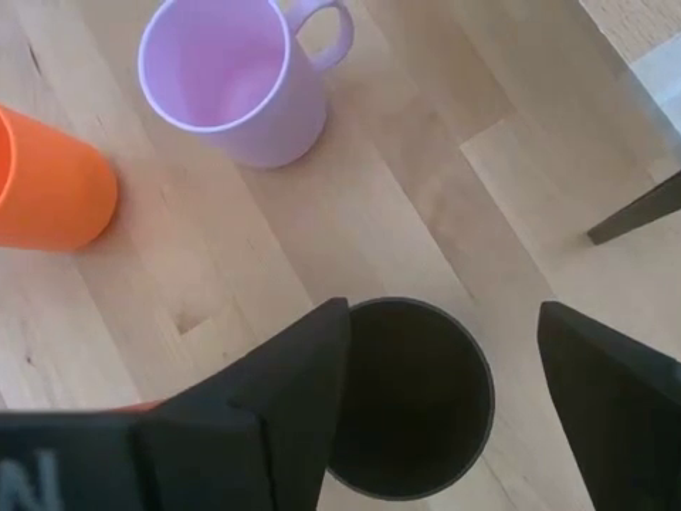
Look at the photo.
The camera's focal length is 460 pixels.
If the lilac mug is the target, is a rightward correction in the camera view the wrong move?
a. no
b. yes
b
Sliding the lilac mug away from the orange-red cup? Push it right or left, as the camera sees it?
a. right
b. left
a
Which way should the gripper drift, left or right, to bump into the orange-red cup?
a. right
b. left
b
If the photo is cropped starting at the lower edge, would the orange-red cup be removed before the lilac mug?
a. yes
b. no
a
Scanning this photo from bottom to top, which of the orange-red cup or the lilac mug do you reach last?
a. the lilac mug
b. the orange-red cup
a
